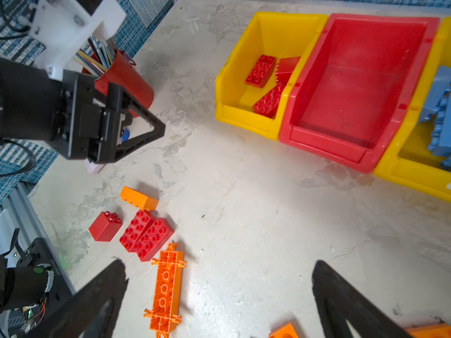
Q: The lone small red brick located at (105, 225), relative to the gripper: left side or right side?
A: left
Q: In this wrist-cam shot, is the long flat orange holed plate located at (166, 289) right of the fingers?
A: no
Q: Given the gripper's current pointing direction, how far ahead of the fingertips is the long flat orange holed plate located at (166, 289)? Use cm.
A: ~11.4 cm
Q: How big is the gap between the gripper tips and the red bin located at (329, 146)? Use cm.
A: ~23.1 cm
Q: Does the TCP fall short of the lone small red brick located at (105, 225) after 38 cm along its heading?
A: no
